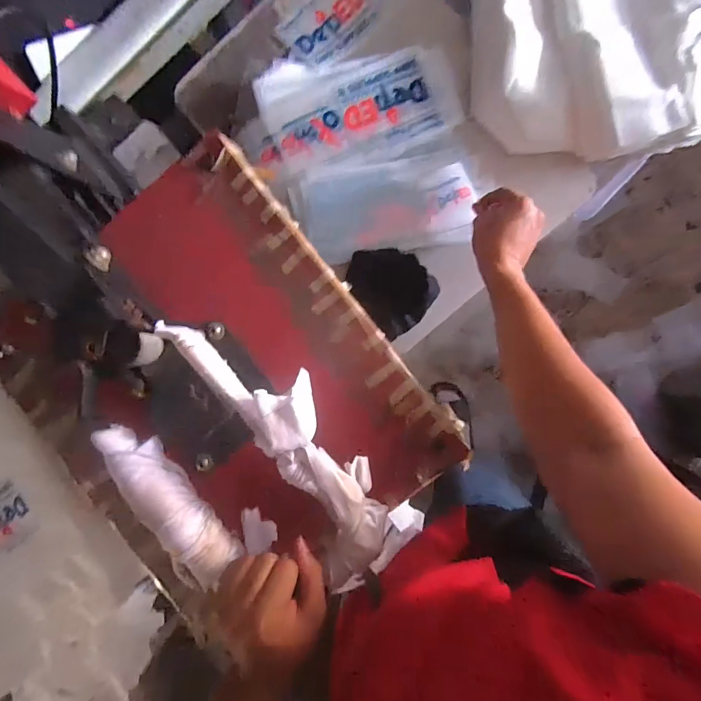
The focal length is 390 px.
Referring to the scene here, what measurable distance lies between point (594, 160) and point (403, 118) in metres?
0.267

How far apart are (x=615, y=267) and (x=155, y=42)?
54.60 inches

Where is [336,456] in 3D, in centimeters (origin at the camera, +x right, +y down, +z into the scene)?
(-1.6, 12.3, 45.0)

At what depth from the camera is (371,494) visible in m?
0.446

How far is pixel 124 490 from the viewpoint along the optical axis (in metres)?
0.333

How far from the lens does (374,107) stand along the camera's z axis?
0.562 meters

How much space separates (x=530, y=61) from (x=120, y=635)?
1042 mm

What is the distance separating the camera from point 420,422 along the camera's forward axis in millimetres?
438

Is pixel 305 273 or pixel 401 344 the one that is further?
pixel 401 344

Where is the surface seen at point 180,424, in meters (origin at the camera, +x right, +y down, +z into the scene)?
(-0.194, 0.084, 0.442)

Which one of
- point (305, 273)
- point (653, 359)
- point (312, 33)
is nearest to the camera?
point (305, 273)

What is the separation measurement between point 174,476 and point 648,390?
1498mm

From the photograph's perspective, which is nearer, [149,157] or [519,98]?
[519,98]

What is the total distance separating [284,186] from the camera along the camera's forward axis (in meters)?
0.595

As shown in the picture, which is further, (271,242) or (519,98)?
(519,98)

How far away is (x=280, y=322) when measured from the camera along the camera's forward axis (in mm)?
451

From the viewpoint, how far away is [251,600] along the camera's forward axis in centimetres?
30.9

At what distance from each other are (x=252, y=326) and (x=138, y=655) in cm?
62.1

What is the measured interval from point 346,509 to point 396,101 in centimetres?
54.8

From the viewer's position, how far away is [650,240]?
4.002 ft

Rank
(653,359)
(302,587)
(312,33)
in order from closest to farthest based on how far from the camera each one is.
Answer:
(302,587) < (312,33) < (653,359)

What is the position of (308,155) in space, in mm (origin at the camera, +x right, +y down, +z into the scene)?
(-63, -293, 583)

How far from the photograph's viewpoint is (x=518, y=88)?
0.520 metres
